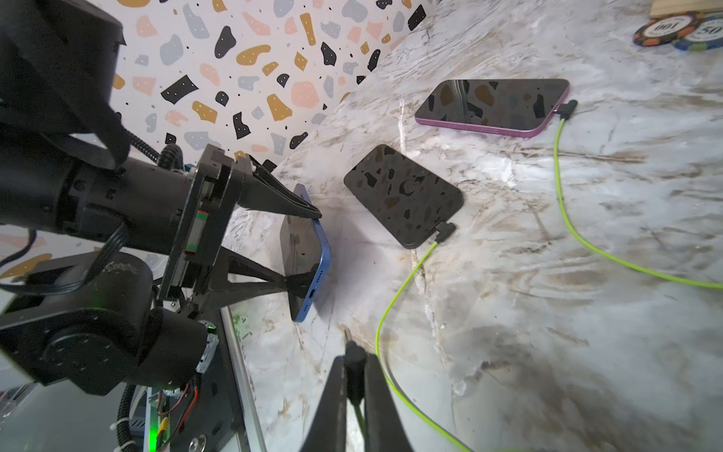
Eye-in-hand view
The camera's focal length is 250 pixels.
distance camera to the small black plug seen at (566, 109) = 0.23 m
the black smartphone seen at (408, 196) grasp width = 0.07 m
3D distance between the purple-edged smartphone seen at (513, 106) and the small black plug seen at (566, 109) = 0.04 m
